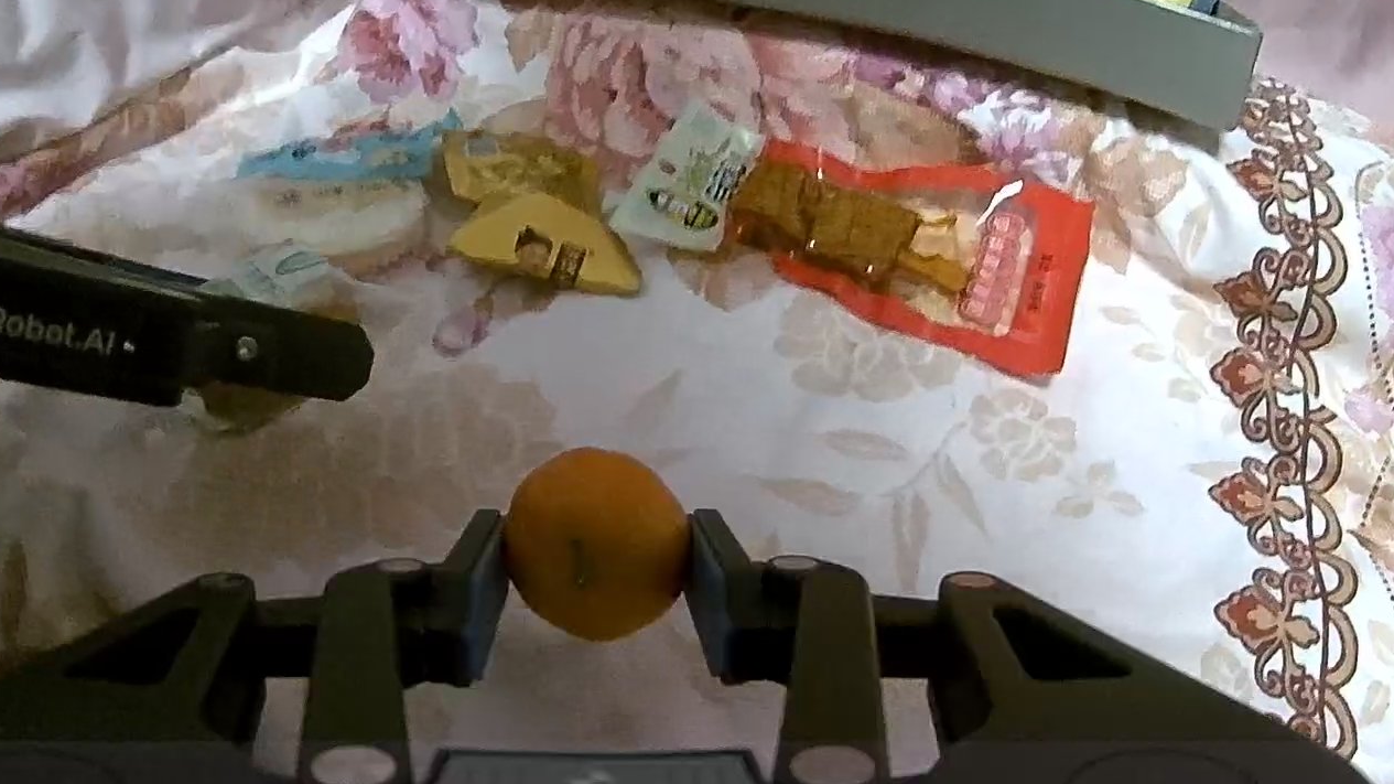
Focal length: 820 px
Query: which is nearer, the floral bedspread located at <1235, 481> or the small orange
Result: The small orange.
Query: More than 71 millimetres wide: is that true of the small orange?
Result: No.
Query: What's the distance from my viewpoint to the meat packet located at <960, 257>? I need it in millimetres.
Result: Approximately 251 millimetres.
